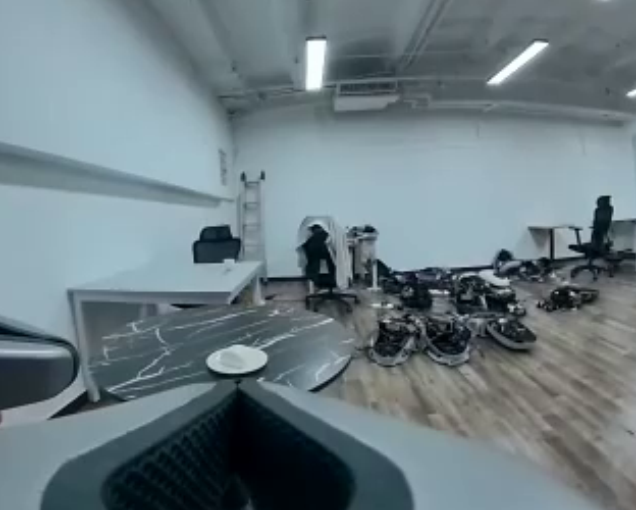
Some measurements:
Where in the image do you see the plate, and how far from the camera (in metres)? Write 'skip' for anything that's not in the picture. [239, 362], 0.74 meters
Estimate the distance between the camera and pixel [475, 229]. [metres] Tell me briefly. Depth: 5.14 meters.
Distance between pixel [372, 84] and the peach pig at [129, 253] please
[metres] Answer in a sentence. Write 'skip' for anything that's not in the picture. skip
